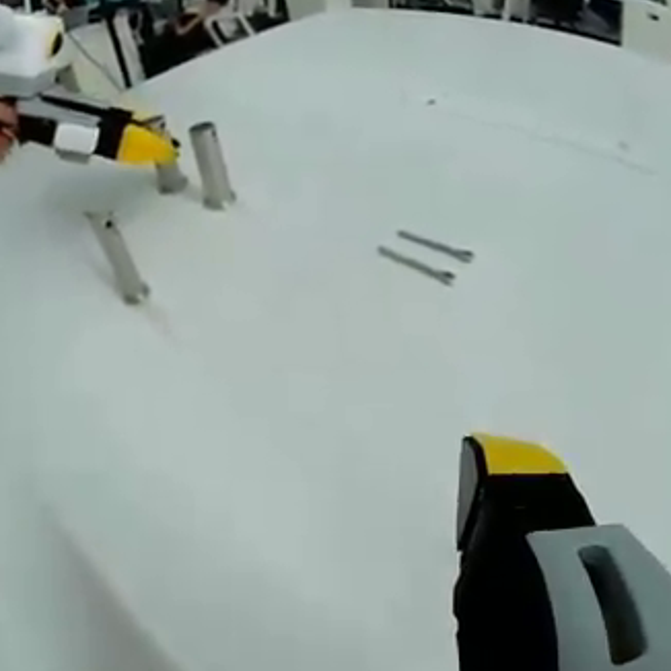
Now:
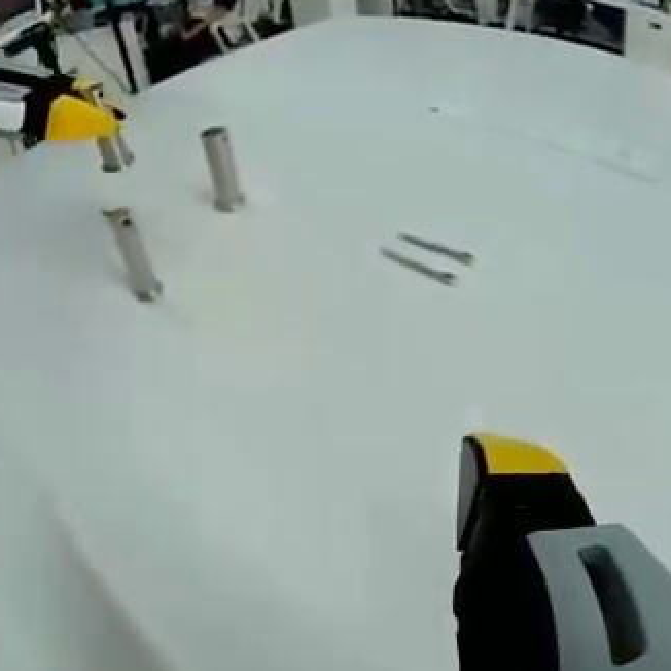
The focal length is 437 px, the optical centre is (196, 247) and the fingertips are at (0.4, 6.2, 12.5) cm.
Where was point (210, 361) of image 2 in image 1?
[200, 367]
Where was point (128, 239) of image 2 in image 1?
[112, 242]
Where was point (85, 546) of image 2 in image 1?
[84, 544]
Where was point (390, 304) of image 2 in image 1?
[387, 305]
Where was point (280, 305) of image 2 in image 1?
[273, 308]
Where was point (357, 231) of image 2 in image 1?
[352, 229]
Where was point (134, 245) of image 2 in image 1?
[118, 248]
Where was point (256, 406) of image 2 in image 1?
[247, 414]
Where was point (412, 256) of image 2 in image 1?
[411, 254]
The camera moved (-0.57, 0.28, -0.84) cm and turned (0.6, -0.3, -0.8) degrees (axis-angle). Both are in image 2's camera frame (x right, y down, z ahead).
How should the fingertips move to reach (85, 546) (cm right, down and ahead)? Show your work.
Same point in image 1: (84, 544)
Lens distortion: too large to triangulate
Depth by eye ≈ 15.5 cm
Right of the camera ≈ -4.9 cm
Down from the camera ≈ 13.2 cm
From the fingertips = (right, down, depth) − fingertips = (-4.9, 13.2, 15.5) − (0.4, 6.2, 12.5) = (-5.3, 7.0, 3.0) cm
Between the fingers? no
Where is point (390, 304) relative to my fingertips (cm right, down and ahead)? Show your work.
Same point in image 1: (387, 305)
Lens distortion: too large to triangulate
Depth by eye ≈ 22.6 cm
Right of the camera ≈ 10.9 cm
Down from the camera ≈ 3.2 cm
From the fingertips = (right, down, depth) − fingertips = (10.9, 3.2, 22.6) − (0.4, 6.2, 12.5) = (10.5, -3.0, 10.1) cm
Between the fingers? no
